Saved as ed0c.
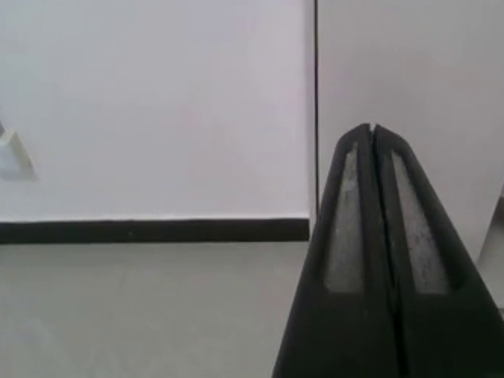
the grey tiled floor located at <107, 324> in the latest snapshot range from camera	107.5cm
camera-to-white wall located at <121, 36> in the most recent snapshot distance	83.6cm
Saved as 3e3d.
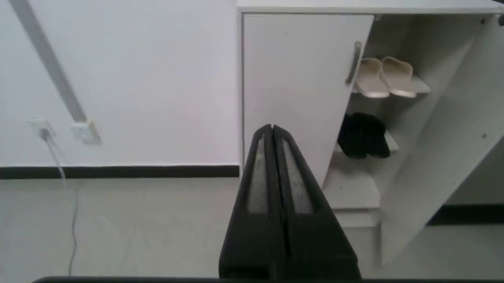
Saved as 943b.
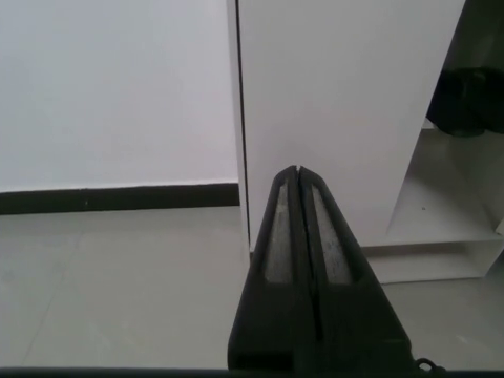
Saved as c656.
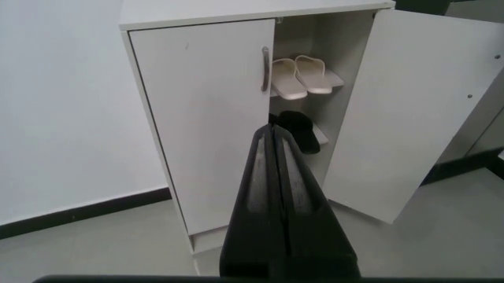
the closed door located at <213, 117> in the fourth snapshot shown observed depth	54.7cm
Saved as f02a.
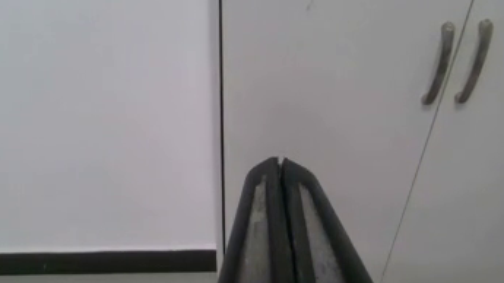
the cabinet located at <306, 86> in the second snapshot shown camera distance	58.0cm
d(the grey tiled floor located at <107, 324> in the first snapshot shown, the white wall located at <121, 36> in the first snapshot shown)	57.8cm
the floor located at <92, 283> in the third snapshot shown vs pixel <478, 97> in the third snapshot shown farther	the floor located at <92, 283> in the third snapshot shown
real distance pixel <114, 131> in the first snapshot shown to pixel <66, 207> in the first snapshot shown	26.5cm
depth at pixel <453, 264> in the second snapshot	94.8cm
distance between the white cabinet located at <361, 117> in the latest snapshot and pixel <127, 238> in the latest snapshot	69.0cm
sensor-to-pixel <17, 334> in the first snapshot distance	108.8cm
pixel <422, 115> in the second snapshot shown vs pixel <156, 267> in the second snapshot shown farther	pixel <156, 267> in the second snapshot shown
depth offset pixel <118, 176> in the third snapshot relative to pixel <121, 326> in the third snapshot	16.9cm
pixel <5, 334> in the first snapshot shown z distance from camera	109.2cm
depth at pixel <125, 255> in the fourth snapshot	92.6cm
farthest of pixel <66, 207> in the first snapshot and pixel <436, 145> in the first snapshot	pixel <66, 207> in the first snapshot
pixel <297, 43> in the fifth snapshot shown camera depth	49.3cm
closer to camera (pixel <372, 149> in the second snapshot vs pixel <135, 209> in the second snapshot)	pixel <372, 149> in the second snapshot
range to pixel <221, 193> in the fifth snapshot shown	59.0cm
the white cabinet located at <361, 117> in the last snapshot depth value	55.8cm
